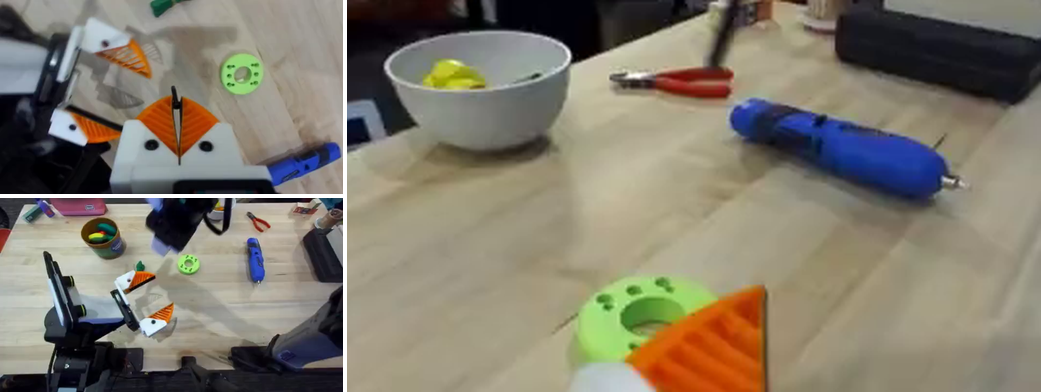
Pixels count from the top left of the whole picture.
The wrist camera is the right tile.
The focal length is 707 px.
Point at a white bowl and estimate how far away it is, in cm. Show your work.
Pixel: (478, 92)
Endpoints: (397, 90), (567, 90)
Span in the image = 567 - 397 = 170 px
True span ≈ 13.2 cm
Distance = focal length × true span / span in the image = 707 × 13.2 / 170 = 54.9 cm
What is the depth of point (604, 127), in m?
0.68
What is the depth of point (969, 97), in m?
0.79
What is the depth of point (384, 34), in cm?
355.1
